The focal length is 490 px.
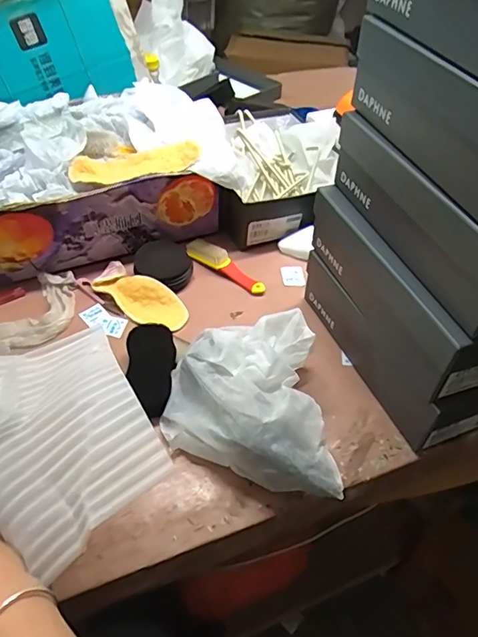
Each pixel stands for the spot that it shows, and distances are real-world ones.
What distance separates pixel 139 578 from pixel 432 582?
0.766m

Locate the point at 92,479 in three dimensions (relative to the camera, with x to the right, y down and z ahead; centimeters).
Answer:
(-12.2, 13.4, 40.4)

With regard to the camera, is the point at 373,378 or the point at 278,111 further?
the point at 278,111

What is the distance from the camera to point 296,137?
3.171 ft

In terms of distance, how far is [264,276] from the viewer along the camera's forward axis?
2.631ft

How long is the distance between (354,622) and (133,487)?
2.973 feet

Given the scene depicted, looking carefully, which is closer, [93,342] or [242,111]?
[93,342]

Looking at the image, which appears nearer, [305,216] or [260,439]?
[260,439]

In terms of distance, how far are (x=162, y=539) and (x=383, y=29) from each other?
0.591 m

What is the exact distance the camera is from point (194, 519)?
0.527 m

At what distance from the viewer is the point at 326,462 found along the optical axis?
515mm

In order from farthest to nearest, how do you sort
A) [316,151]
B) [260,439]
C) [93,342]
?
[316,151] → [93,342] → [260,439]

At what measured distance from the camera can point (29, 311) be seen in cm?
73.3

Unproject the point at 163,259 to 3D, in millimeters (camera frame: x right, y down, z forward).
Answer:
(-125, -98, 809)

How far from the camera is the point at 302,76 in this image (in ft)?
4.371

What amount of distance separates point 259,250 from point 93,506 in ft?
1.825

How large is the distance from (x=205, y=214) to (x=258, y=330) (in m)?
0.321

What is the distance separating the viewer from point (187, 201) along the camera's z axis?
2.636 feet

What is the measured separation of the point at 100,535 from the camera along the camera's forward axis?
19.89 inches

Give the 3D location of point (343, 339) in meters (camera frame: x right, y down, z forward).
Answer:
(0.147, 0.030, 0.684)

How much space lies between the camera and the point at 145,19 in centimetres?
127.4

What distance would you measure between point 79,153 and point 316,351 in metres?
0.472

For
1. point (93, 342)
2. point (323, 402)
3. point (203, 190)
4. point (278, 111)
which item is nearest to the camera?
point (93, 342)
